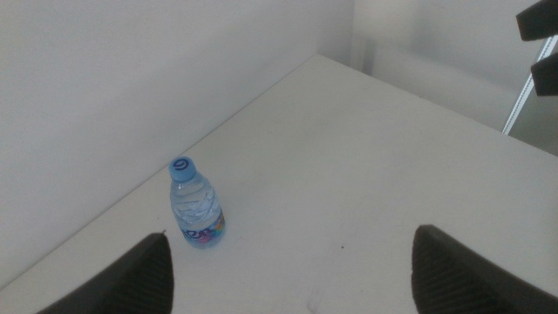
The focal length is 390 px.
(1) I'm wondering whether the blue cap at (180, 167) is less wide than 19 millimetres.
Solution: No.
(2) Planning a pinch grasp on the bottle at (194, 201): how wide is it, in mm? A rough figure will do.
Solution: 63 millimetres.
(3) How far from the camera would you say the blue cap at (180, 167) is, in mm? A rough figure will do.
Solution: 493 millimetres.
